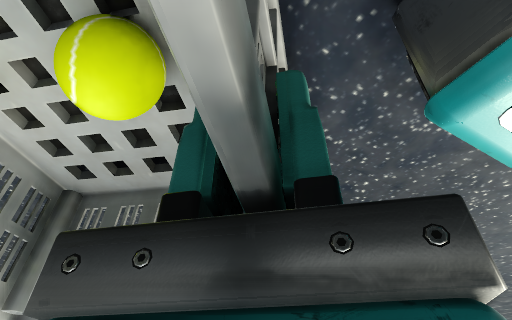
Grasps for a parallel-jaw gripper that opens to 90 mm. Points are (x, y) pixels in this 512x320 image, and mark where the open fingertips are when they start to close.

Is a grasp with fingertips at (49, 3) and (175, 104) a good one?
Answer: Yes

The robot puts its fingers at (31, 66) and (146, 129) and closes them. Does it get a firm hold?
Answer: No

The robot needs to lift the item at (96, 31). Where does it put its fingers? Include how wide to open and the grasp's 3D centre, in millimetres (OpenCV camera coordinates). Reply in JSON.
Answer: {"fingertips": [[49, 16], [166, 105]], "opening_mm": 81, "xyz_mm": [-90, -60, 195]}

